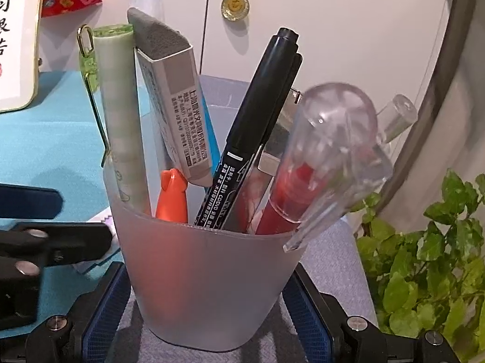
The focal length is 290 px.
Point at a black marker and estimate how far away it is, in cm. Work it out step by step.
Location: (254, 125)
Edge pixels: (232, 122), (267, 138)
Apparent size = √((267 − 232)² + (138 − 122)²) = 38 px
Real size ≈ 1.3 cm
Distance = focal length × real size ÷ apparent size = 290 × 1.3 ÷ 38 = 9.9 cm
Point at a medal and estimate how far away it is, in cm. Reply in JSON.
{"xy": [236, 6], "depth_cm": 46.0}
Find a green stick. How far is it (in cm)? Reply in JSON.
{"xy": [120, 108], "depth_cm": 7.0}
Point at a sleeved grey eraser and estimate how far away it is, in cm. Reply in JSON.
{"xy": [172, 94], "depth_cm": 7.1}
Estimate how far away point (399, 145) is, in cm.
60.9
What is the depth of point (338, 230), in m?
0.199
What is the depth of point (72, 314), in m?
0.079
